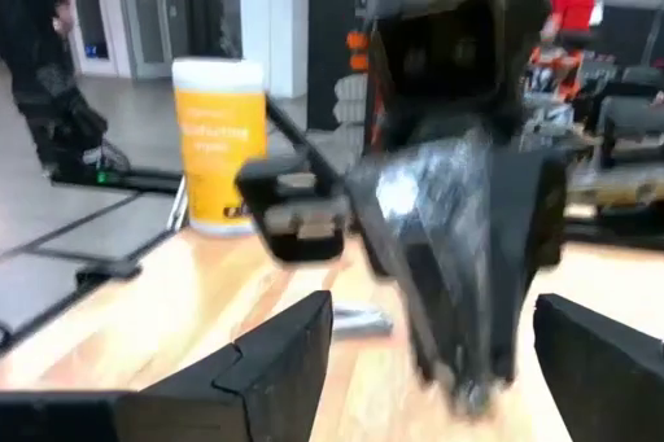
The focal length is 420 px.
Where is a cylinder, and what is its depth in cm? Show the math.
Pixel: (218, 84)
Endpoints: (216, 59), (232, 235)
Span in the image = sqrt((232 - 216)^2 + (235 - 59)^2) = 177 px
True span ≈ 21.5 cm
Depth = focal length * true span / span in the image = 420 * 21.5 / 177 = 51.0 cm
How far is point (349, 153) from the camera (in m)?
2.794
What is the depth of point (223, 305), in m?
0.417
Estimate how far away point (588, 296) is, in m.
0.492
